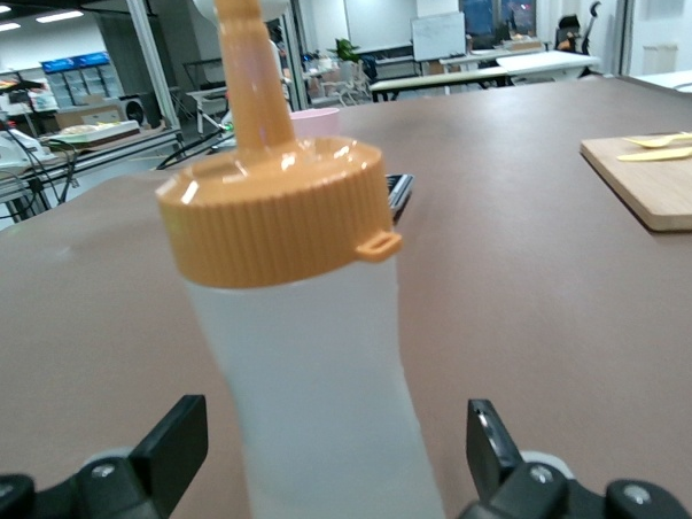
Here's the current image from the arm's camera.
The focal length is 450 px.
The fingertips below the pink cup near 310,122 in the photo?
Yes.
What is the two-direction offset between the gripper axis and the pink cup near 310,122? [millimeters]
It's 55 millimeters left and 161 millimeters up.
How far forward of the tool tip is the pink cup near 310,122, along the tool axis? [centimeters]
Close to 37.5 centimeters.
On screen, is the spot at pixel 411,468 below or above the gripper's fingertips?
In the frame, the spot at pixel 411,468 is below the gripper's fingertips.
